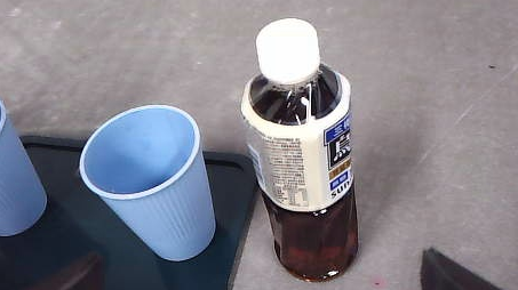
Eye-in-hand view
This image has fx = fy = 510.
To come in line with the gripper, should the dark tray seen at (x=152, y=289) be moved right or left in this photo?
right
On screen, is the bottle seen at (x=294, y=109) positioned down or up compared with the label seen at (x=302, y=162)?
up
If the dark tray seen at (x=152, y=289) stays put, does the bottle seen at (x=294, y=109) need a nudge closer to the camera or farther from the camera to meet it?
farther
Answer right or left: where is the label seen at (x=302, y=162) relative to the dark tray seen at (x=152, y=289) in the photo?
right
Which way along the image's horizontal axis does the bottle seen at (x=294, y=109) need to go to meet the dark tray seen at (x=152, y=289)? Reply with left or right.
left
